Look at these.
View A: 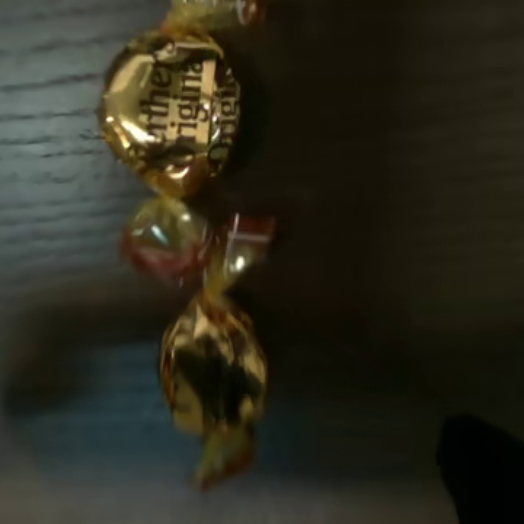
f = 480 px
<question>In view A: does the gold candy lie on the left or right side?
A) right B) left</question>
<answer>B) left</answer>
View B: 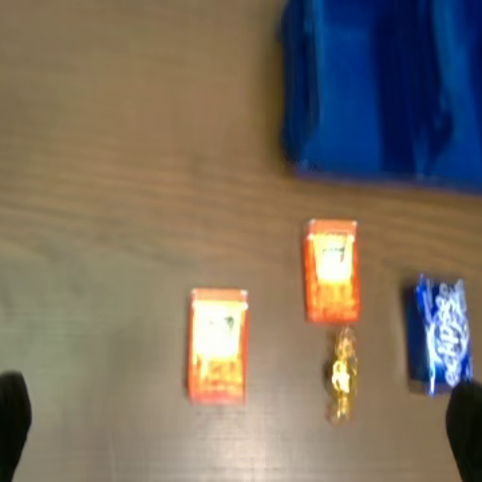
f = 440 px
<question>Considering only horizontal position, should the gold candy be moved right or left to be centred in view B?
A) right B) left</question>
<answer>B) left</answer>
